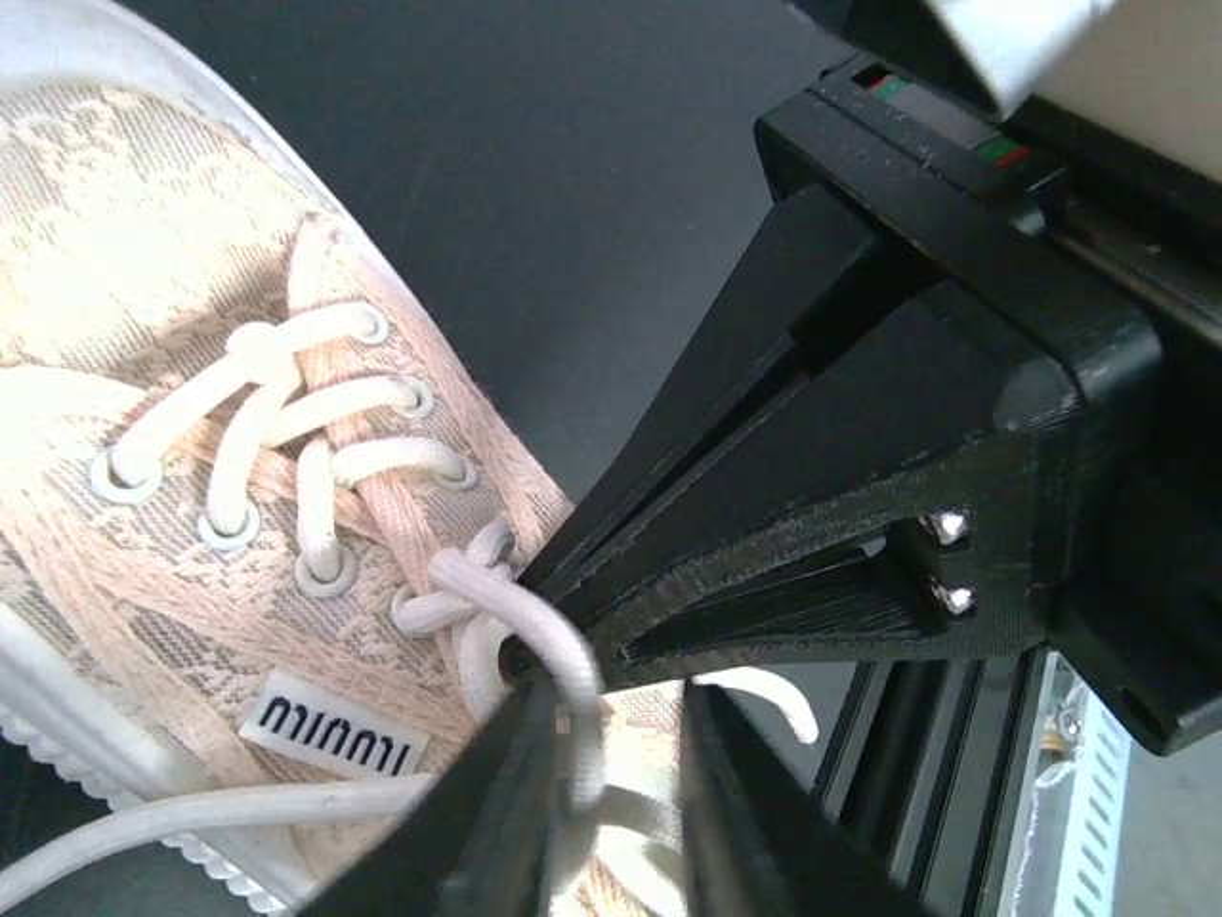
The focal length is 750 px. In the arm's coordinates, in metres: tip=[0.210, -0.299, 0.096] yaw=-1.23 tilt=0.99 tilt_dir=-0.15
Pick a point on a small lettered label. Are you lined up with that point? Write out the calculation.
Small lettered label: pixel (335, 730)
Where the gripper would land if it went straight down: (569, 727)
Gap right in the picture ≈ -0.026 m
Gap up in the picture ≈ 0.000 m
Picture right, in the arm's axes = (cos(yaw), sin(yaw)) = (cos(-1.23), sin(-1.23)) = (0.334, -0.942)
Picture up, in the arm's axes = (-sin(yaw), cos(yaw)) = (0.942, 0.334)
Move = gap right × picture right + gap up × picture up = -0.026 × (0.334, -0.942) + 0.000 × (0.942, 0.334) = (-0.009, 0.024) m
Goal = tip + move = (0.210, -0.299) + (-0.009, 0.024) = (0.201, -0.275) m
Length of the move = √((-0.009)² + 0.024²) = 0.026 m
Lined up (within 0.02 m)? 0.026 ≥ 0.02, so no
